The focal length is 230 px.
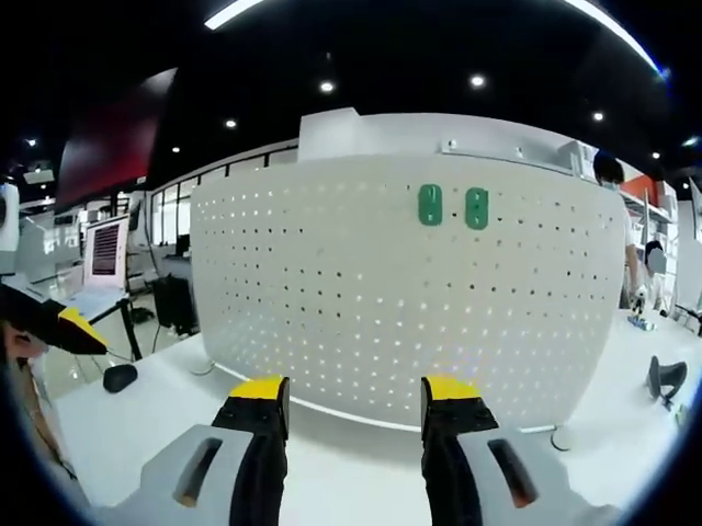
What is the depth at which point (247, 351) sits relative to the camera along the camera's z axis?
35.9cm

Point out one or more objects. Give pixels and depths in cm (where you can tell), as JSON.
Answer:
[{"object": "green hooks", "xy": [476, 208], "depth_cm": 21.4}, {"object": "black stand", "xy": [665, 378]}]

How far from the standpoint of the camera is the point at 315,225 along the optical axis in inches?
10.83

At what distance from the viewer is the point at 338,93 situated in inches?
89.08

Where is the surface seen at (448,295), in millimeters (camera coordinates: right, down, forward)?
(102, 26, 239)

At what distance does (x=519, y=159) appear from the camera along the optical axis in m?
1.60

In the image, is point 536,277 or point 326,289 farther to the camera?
point 326,289

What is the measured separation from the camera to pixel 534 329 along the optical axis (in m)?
0.21

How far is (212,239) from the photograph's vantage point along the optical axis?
34.4cm

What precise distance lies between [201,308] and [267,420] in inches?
16.84

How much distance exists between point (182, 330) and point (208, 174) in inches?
143.16

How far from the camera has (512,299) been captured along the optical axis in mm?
215

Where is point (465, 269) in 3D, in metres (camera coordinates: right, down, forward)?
(0.118, -0.003, 0.229)

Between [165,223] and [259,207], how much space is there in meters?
6.20

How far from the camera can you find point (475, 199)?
21.2 cm

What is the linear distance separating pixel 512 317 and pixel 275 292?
0.31m

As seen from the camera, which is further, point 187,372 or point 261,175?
point 187,372

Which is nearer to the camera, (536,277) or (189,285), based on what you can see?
(536,277)
